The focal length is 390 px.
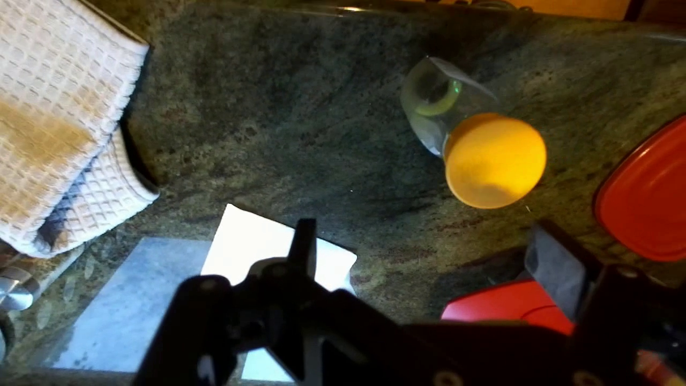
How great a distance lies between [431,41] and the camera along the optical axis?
0.35m

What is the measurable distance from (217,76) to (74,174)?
15.6 centimetres

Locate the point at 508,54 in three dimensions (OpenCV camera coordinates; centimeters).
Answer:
(14.8, -12.7, 35.6)

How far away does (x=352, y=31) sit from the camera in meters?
0.35

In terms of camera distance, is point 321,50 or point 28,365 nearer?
point 321,50

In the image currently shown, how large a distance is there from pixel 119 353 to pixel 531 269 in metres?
0.56

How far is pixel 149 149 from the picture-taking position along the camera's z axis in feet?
1.30

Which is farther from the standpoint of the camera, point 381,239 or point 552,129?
point 381,239

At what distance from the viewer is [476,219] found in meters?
0.43

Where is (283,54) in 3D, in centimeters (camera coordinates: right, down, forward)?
(-5.6, -12.7, 35.7)

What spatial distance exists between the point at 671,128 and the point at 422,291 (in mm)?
303

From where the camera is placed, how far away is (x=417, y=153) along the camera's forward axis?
0.40 m

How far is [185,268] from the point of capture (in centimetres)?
47.0

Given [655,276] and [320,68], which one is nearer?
[320,68]

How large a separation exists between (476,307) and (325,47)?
285 mm

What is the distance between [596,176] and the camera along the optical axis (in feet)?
1.33

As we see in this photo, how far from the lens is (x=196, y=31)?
1.131 ft

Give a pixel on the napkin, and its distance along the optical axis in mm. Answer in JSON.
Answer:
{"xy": [250, 236], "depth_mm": 448}
